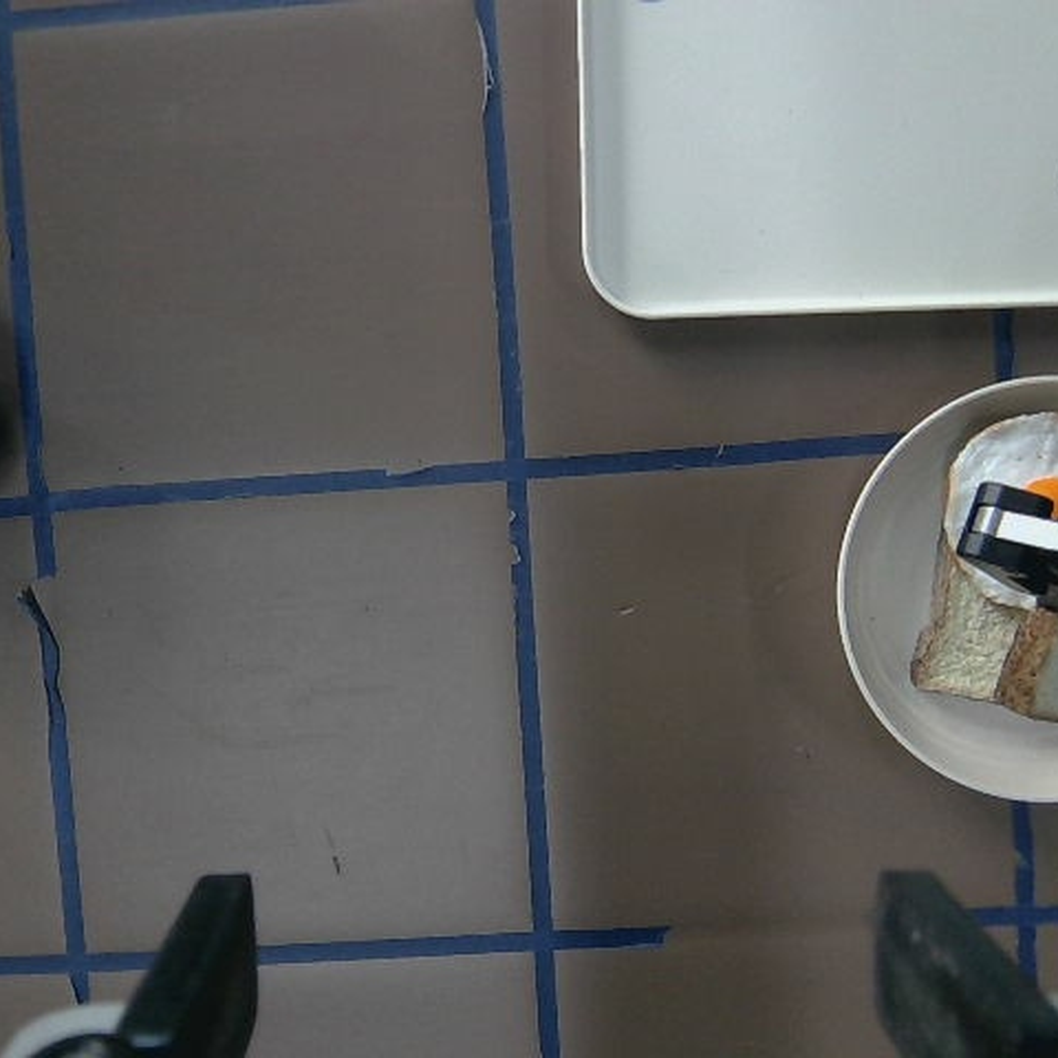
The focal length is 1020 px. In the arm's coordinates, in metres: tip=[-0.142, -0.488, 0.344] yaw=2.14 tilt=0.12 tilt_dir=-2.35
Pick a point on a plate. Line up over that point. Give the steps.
Plate: pixel (893, 664)
Where the gripper would land: (527, 647)
Error right in the image ≈ 0.178 m
Error up in the image ≈ -0.012 m
Image right, in the arm's axes = (cos(yaw), sin(yaw)) = (cos(2.14), sin(2.14)) = (-0.539, 0.842)
Image up, in the arm's axes = (-sin(yaw), cos(yaw)) = (-0.842, -0.539)
Move = error right × image right + error up × image up = 0.178 × (-0.539, 0.842) + (-0.012) × (-0.842, -0.539) = (-0.086, 0.156) m
New position = tip + move = (-0.142, -0.488) + (-0.086, 0.156) = (-0.228, -0.332) m
Length of the move = √((-0.086)² + 0.156²) = 0.178 m
Lined up before the move (within 0.02 m)? 0.178 ≥ 0.02, so no
